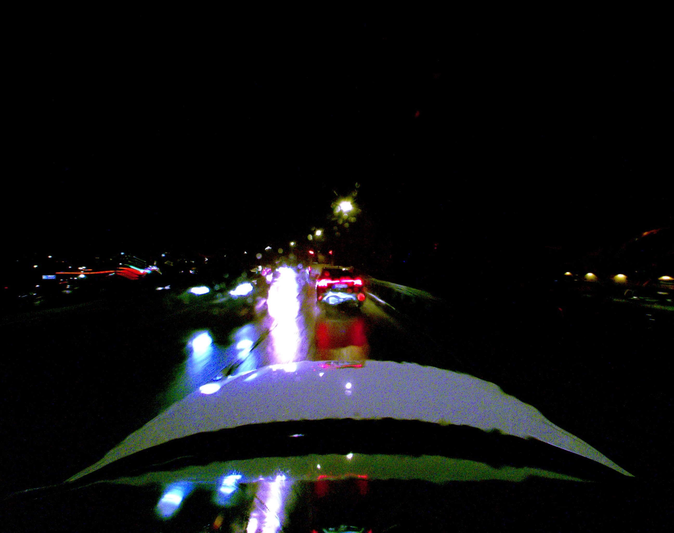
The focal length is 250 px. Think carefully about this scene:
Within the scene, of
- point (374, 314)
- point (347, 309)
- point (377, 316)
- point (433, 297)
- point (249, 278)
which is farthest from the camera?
point (249, 278)

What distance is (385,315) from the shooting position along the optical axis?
297 inches

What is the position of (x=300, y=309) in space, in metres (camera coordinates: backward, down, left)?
(-8.76, 1.52, 1.42)

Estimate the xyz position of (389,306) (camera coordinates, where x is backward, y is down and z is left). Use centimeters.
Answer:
(-933, 152, -177)

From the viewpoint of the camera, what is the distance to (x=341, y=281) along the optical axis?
8.36 m

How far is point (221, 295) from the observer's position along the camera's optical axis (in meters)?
8.29

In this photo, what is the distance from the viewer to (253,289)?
30.3ft

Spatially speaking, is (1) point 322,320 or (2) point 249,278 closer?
(1) point 322,320

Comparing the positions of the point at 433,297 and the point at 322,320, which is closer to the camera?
the point at 433,297

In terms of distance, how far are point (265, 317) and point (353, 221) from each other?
32046mm

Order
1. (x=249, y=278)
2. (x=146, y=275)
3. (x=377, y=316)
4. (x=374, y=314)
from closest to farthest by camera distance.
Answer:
(x=377, y=316), (x=374, y=314), (x=249, y=278), (x=146, y=275)

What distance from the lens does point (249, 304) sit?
9131mm

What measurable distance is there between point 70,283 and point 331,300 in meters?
8.89

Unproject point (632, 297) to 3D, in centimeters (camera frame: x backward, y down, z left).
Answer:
(-482, 60, -557)

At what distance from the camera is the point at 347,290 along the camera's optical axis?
27.3ft

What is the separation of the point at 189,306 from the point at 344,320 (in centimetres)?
639

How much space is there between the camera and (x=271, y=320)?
7.20 meters

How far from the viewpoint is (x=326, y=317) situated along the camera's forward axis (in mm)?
7859

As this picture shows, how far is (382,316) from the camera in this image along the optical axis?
24.3ft

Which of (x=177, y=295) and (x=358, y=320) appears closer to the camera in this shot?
(x=358, y=320)

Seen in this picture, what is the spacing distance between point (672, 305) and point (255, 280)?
10103mm

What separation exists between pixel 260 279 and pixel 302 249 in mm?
49733

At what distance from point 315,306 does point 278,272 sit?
599 inches
